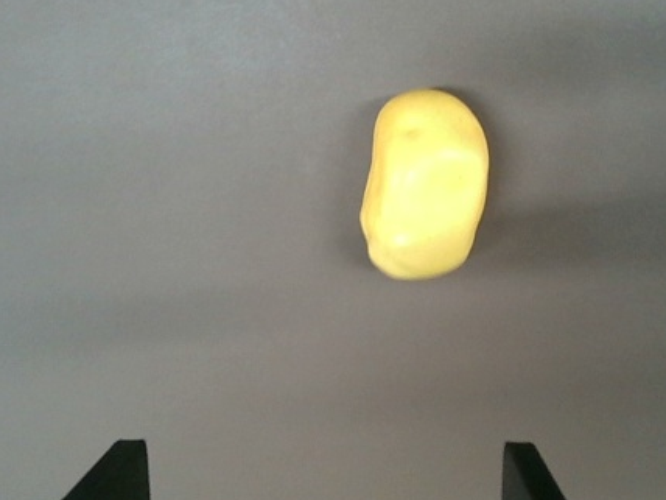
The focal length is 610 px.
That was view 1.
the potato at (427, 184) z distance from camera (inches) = 10.3
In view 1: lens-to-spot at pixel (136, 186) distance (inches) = 13.1
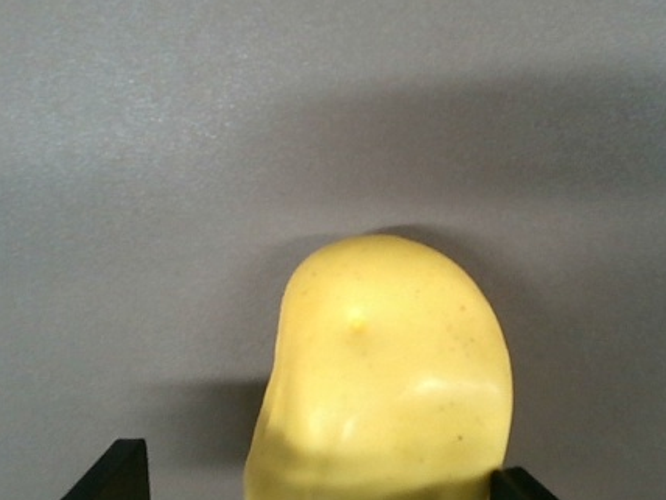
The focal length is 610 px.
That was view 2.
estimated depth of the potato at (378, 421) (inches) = 5.1
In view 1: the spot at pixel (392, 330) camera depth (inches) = 13.2
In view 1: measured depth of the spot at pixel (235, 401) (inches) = 14.5
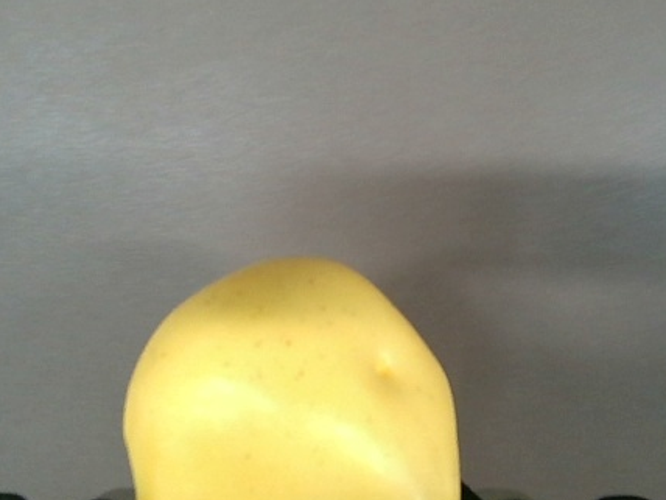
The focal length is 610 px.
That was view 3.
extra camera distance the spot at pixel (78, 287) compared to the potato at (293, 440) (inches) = 3.5
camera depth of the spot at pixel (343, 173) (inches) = 6.9
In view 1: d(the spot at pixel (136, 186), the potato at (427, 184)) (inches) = 6.5
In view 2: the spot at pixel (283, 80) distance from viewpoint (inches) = 6.0
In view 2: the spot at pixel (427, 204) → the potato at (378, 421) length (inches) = 2.2
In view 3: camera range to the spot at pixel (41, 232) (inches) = 7.5
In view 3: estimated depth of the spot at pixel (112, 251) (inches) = 7.3
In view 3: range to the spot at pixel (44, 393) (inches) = 7.6
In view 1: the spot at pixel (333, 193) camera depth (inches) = 12.5
